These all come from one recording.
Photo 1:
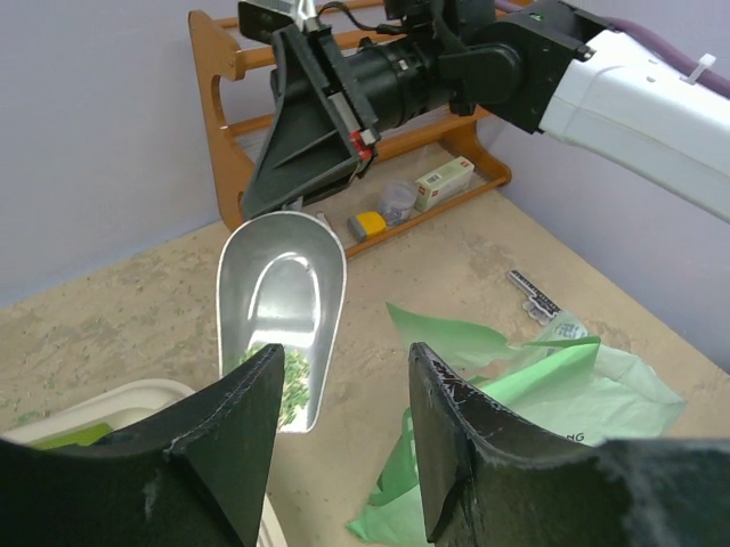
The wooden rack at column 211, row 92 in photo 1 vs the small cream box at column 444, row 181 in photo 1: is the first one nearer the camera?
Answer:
Yep.
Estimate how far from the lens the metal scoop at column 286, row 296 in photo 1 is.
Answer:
~29.6 centimeters.
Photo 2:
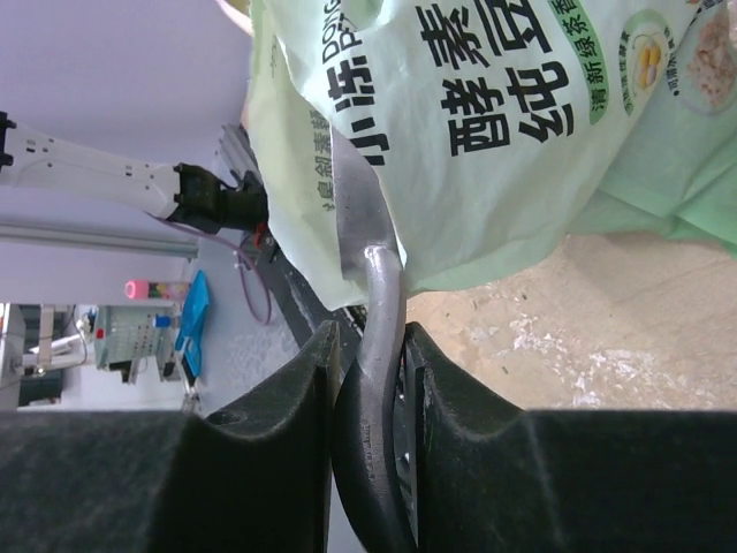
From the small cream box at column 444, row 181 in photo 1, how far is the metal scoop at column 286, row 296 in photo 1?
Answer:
~50.6 centimeters.
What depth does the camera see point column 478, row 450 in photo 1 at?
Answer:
~6.3 centimeters.
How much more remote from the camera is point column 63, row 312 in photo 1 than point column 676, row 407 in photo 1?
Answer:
~24.3 centimeters.
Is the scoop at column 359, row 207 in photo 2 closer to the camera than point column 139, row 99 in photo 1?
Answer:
Yep.
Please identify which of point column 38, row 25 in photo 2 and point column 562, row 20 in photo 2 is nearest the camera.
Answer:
Point column 562, row 20 in photo 2.
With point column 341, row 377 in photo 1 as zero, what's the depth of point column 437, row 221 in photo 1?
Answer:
~19.7 centimeters.
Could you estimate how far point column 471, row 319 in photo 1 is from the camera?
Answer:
~63.9 centimeters.
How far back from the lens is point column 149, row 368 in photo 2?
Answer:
~167.0 centimeters.
